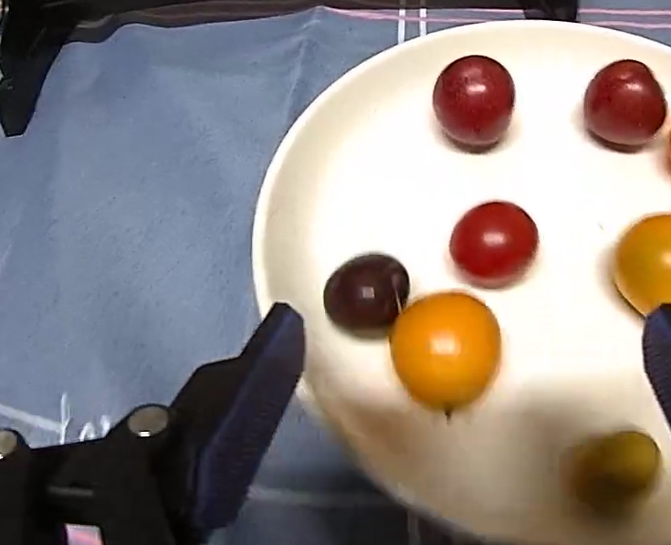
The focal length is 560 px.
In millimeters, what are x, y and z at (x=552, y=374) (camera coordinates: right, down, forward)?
(75, 39, 188)

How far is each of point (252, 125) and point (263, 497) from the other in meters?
0.172

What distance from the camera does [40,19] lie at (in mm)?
312

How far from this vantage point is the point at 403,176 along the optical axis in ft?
0.792

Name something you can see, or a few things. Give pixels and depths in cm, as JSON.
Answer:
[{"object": "yellow-orange tomato", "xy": [661, 264], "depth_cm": 17.0}, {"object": "dark plum", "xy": [367, 293], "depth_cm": 18.2}, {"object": "red tomato", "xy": [493, 239], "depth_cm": 19.1}, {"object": "white plate", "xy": [288, 167], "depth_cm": 21.8}, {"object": "small olive-green fruit", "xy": [616, 466], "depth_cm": 14.2}, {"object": "orange tomato", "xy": [444, 348], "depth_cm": 16.5}]

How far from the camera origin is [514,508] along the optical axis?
0.504 ft

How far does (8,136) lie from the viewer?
29.6 centimetres

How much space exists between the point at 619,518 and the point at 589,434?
0.118ft

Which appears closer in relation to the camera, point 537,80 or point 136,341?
point 136,341

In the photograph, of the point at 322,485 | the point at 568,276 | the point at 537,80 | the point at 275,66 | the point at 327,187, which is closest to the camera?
the point at 322,485

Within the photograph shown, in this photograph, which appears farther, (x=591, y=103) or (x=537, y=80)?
(x=537, y=80)

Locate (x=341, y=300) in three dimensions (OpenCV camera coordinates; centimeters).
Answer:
(0.2, 0.9, 18.5)

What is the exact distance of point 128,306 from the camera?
0.224 metres

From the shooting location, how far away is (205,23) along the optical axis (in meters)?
0.331

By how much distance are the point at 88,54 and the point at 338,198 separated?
0.224 metres

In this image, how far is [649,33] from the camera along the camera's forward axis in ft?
0.920

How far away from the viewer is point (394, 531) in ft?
0.558

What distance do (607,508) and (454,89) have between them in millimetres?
176
